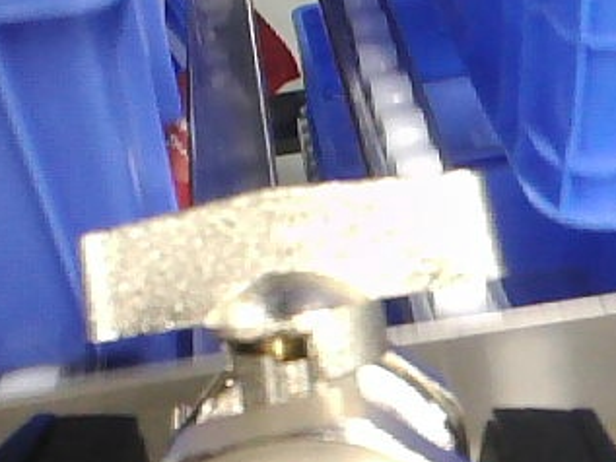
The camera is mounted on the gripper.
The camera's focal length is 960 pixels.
From the viewpoint of this photo, pixel [519, 20] is 39.4 cm away.
The straight-line distance between pixel [519, 20] and pixel [212, 346] is 18.2 cm.
A straight line from pixel [43, 121] to pixel [6, 272] would be 6.8 cm long.
As far as I can tell, pixel [212, 346] is 37.5 cm from the camera.
Pixel [49, 321] lies at roughly 35.1 cm from the camera.
Of pixel [16, 296] and pixel [440, 179], the shallower in depth is pixel [440, 179].
The camera is separated from pixel [6, 272] by 33.5 cm.
Measured from the camera, pixel [43, 121] is 29.4 cm away.
